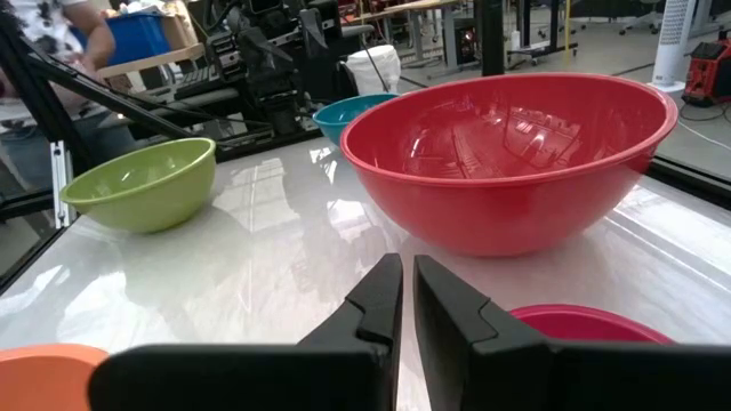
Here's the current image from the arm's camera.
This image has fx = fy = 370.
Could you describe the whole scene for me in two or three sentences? Bowls in red, green, teal, pink and orange are spread over a glossy white tabletop, with the black fingers of a gripper in the foreground. Behind the table is a cluttered workspace with black equipment, tables and a blue bin. Part of a person is visible at the upper left.
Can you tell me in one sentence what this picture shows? A black robot gripper is held over a shiny white table with several colourful bowls on it.
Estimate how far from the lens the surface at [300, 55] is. ~540 millimeters
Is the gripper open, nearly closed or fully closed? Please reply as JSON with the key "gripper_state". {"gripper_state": "nearly closed"}
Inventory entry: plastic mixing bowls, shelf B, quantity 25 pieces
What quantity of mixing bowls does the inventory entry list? 25 pieces
